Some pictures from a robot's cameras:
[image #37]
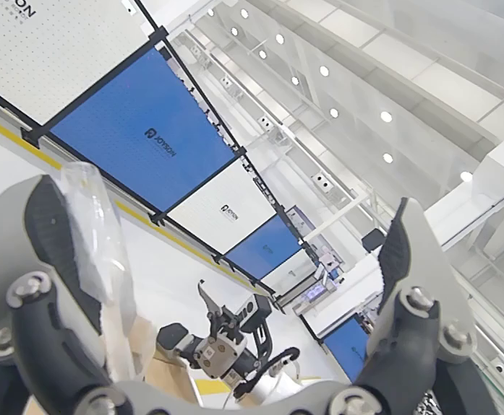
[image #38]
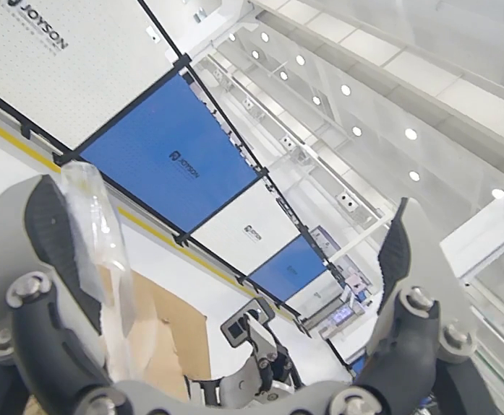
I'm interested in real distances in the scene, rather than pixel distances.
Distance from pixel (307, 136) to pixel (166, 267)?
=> 10.58 metres
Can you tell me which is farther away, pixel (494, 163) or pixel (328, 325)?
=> pixel (494, 163)
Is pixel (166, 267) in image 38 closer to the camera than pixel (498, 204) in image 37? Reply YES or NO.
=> YES
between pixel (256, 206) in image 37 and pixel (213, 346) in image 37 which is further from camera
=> pixel (256, 206) in image 37
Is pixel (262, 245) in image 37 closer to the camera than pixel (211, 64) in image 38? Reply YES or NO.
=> YES
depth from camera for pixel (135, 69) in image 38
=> 2.15 metres
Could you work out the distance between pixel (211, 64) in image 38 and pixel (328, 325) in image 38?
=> 10.04 metres
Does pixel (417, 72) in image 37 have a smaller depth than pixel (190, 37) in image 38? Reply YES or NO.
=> YES
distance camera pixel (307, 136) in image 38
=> 12.52 metres
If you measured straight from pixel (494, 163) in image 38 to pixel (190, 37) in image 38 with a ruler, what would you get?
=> 9.74 metres
